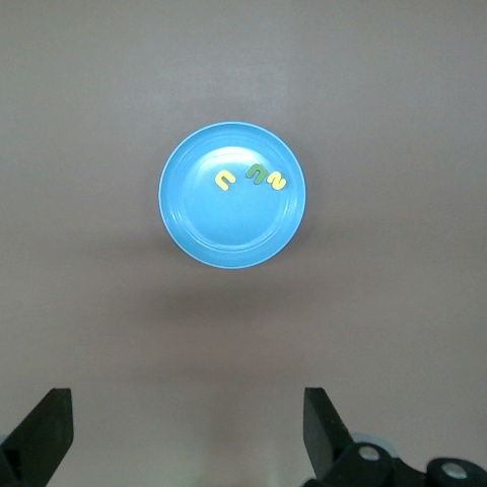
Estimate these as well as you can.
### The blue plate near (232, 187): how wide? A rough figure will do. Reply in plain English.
Edge to edge, the blue plate near (232, 187) spans 8in.

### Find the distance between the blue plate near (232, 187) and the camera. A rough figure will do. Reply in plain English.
The blue plate near (232, 187) sits 21in from the camera.

